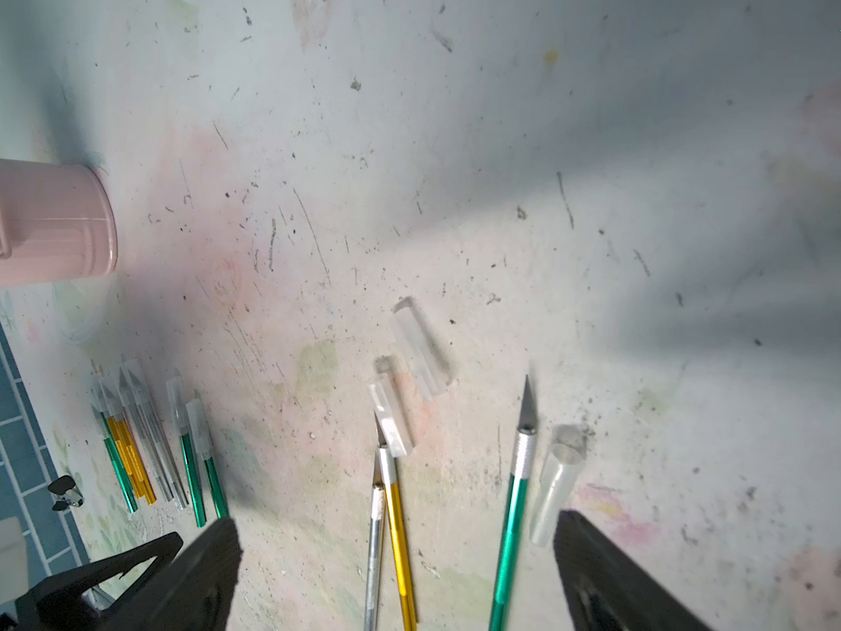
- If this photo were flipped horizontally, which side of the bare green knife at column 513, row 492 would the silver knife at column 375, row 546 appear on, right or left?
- right
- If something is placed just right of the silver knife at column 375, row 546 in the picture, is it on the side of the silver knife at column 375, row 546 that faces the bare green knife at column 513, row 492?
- yes
